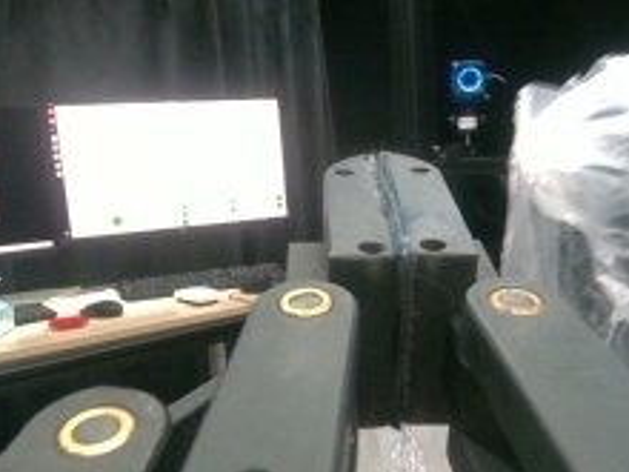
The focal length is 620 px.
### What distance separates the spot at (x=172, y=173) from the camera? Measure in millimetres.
Approximately 1665 millimetres.

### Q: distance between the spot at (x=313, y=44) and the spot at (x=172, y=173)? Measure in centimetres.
Approximately 86.6 centimetres.

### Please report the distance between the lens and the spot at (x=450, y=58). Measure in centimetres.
Approximately 157.4 centimetres.

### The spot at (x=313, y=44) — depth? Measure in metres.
Approximately 2.248 metres.

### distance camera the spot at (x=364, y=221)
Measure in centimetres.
Approximately 9.8 centimetres.

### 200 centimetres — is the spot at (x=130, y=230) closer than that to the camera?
Yes.

